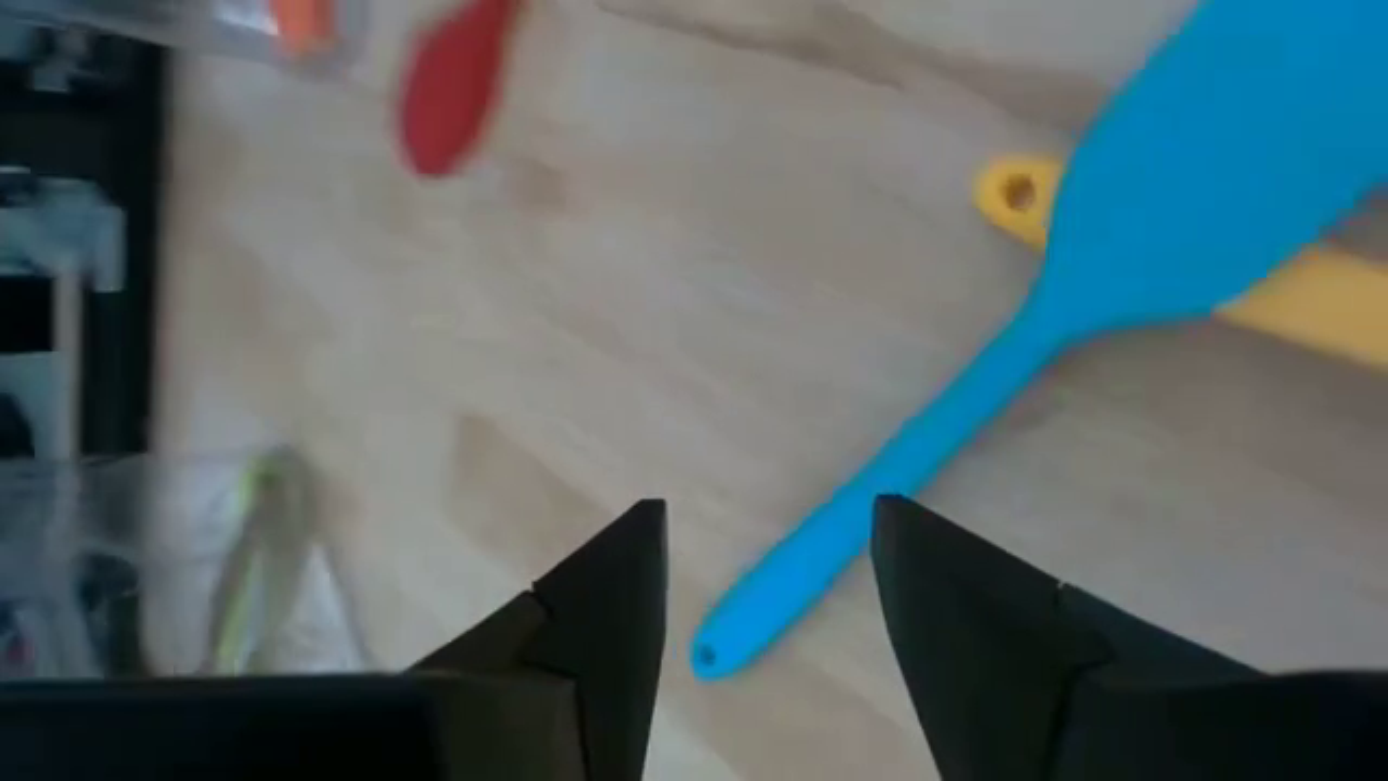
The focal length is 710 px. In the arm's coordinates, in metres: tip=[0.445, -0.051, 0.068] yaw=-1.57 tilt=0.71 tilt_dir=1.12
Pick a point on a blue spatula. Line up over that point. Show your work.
Blue spatula: at (1042, 346)
Where the gripper would land: (897, 474)
Error right in the picture: about 0.029 m
Error up in the picture: about 0.027 m
Picture right, in the arm's axes = (cos(yaw), sin(yaw)) = (cos(-1.57), sin(-1.57)) = (0.001, -1.000)
Picture up, in the arm's axes = (-sin(yaw), cos(yaw)) = (1.000, 0.001)
Move = error right * picture right + error up * picture up = 0.029 * (0.001, -1.000) + 0.027 * (1.000, 0.001) = (0.027, -0.029) m
New position = tip + move = (0.445, -0.051) + (0.027, -0.029) = (0.472, -0.080) m
Distance to move = sqrt(0.027^2 + (-0.029)^2) = 0.040 m
Lined up before the move (within 0.02 m)? 0.040 >= 0.02, so no
